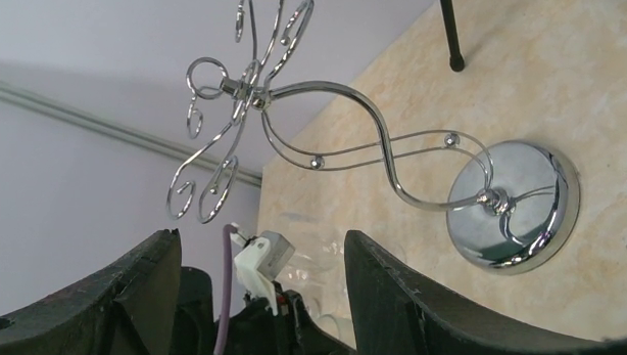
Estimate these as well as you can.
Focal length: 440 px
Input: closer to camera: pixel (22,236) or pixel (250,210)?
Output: Pixel (22,236)
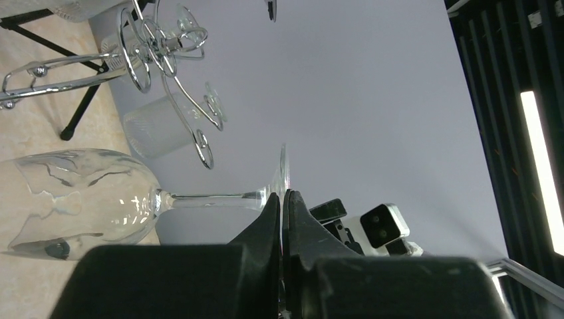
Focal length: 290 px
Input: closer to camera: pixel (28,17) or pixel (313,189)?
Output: Pixel (28,17)
